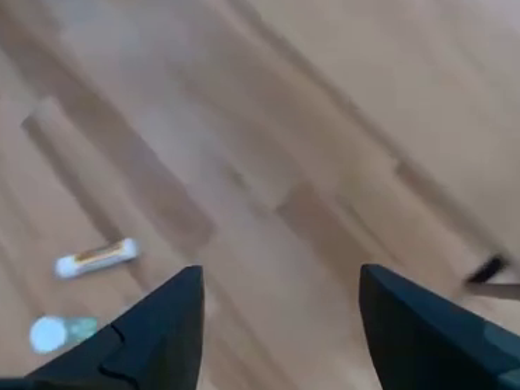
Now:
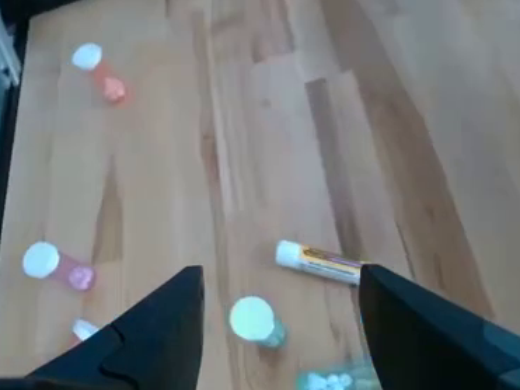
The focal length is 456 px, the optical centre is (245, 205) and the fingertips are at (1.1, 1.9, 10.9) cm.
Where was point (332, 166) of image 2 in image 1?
[70, 180]
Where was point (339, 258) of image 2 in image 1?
[107, 248]
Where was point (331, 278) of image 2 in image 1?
[106, 266]
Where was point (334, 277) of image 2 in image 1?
[107, 264]
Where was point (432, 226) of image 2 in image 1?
[156, 189]
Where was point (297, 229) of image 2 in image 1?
[71, 242]
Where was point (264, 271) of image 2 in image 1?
[62, 288]
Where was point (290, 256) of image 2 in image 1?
[69, 267]
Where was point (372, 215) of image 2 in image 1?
[114, 203]
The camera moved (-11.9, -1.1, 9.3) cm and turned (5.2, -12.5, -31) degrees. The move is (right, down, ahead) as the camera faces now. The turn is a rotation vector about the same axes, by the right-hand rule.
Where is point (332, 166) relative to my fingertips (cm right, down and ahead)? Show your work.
Same point in image 1: (70, 180)
Lens distortion: small
Corrected for the turn = (70, 180) rotated by (-5.2, 12.5, 31) degrees = (198, 164)
Parallax in x = 198 − 332 = -134 px
Pixels from centre = 198 − 245 = -47 px
Depth = (focal length × move right − pixels from centre × move ahead) ÷ parallax = (456 × (-11.9) − (-47) × 9.3) ÷ (-134) = (-5426.4 − (-437.1)) ÷ (-134) = -4989.3 ÷ (-134) = 37.2 cm
Right of the camera = (x − centre x) × depth ÷ focal length = (332 − 245) × 37.2 ÷ 456 = 7.1 cm
Down from the camera = (y − centre y) × depth ÷ focal length = (166 − 205) × 37.2 ÷ 456 = -3.2 cm
Offset = (right, down, depth) − fingertips = (7.1, -3.2, 37.2) − (1.1, 1.9, 10.9) = (6.0, -5.1, 26.3) cm
Between the fingers? no
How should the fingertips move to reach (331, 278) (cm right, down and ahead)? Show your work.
Same point in image 1: (106, 266)
Lens distortion: small
Corrected for the turn = (106, 266) rotated by (-5.2, 12.5, 31) degrees = (183, 251)
Parallax in x = 183 − 331 = -148 px
Pixels from centre = 183 − 245 = -62 px
Depth = (focal length × move right − pixels from centre × move ahead) ÷ parallax = (456 × (-11.9) − (-62) × 9.3) ÷ (-148) = (-5426.4 − (-576.6)) ÷ (-148) = -4849.8 ÷ (-148) = 32.8 cm
Right of the camera = (x − centre x) × depth ÷ focal length = (331 − 245) × 32.8 ÷ 456 = 6.2 cm
Down from the camera = (y − centre y) × depth ÷ focal length = (278 − 205) × 32.8 ÷ 456 = 5.3 cm
Offset = (right, down, depth) − fingertips = (6.2, 5.3, 32.8) − (1.1, 1.9, 10.9) = (5.1, 3.4, 21.9) cm
Between the fingers? no
